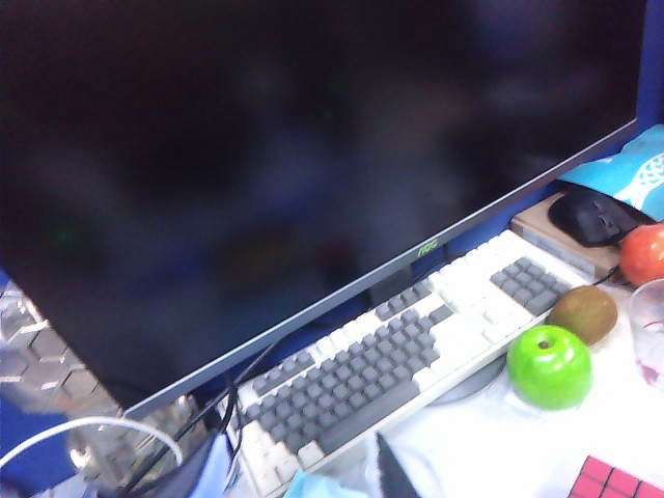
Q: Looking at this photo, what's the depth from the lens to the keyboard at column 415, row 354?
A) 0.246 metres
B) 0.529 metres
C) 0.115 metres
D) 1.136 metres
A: B
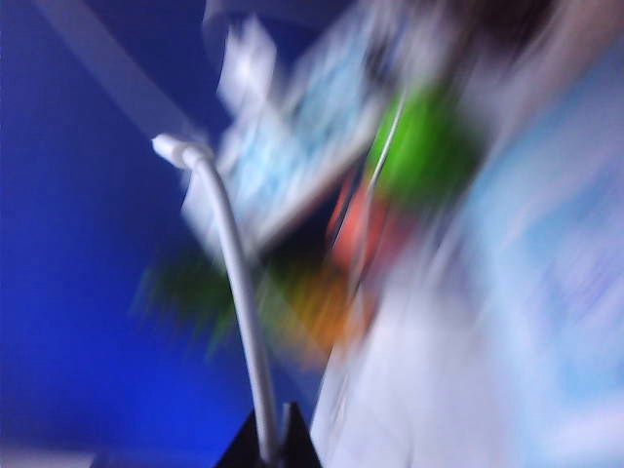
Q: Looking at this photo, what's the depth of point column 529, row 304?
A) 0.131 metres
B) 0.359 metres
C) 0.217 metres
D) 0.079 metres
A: C
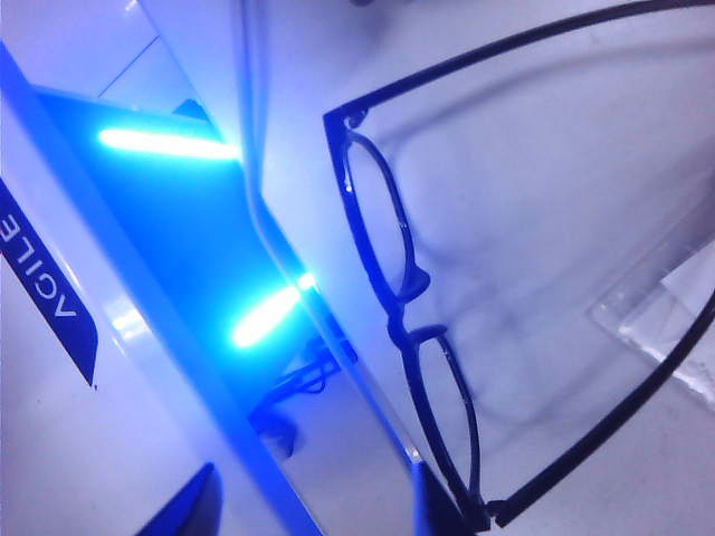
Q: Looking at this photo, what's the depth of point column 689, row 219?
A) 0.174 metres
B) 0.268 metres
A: A
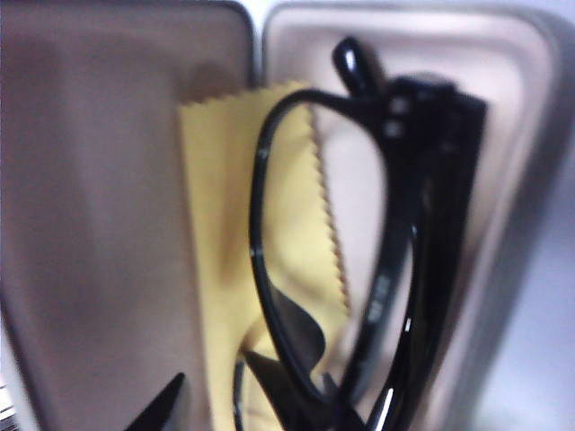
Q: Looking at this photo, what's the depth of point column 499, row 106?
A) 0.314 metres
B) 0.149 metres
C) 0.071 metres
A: C
